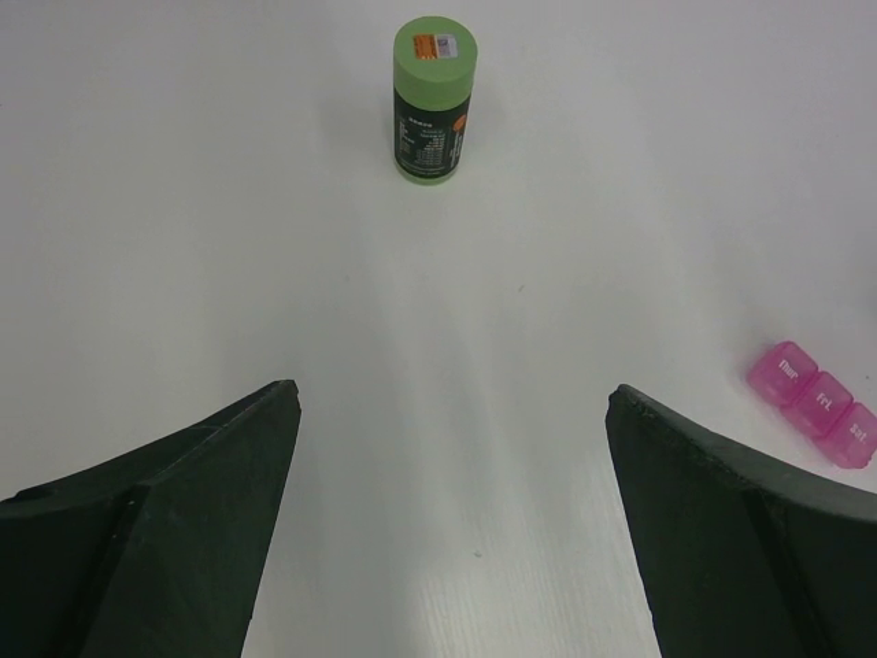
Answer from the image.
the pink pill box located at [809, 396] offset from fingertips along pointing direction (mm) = 111
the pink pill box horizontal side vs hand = right
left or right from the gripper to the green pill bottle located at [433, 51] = left
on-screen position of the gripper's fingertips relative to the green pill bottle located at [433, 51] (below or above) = below
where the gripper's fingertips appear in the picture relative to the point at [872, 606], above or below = above
